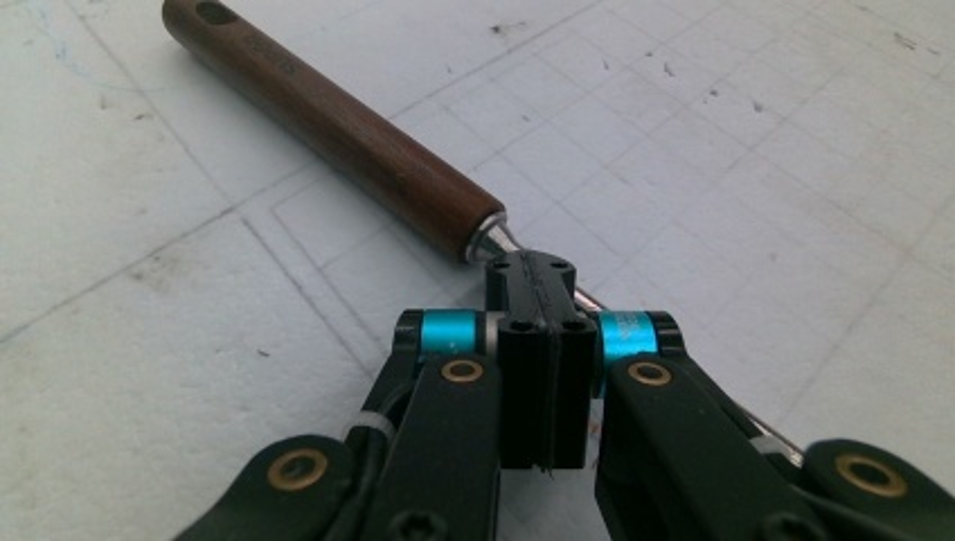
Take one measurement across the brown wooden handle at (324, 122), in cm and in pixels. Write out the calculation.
Real size ~ 1.7 cm
Edge pixels: (308, 146), (346, 93)
Size in pixels = sqrt((346 - 308)**2 + (146 - 93)**2) = 65 px
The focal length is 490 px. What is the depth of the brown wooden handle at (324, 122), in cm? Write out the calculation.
Depth = focal length * real size / size in pixels = 490 * 1.7 / 65 = 12.8 cm
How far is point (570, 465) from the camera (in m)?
0.077
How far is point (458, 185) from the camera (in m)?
0.102
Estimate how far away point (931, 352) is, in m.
0.112
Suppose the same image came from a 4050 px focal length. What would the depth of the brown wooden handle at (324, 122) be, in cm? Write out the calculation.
Depth = focal length * real size / size in pixels = 4050 * 1.7 / 65 = 105.9 cm
